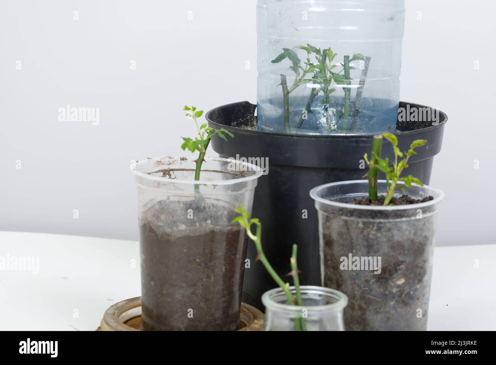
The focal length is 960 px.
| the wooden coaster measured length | 5.0 in |
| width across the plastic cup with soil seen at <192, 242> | 3.1 in |
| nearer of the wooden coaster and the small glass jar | the small glass jar |
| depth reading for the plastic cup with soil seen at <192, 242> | 27.6 in |
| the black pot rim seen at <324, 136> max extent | 7.4 in |
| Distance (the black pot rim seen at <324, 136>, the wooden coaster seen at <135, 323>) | 8.4 in |
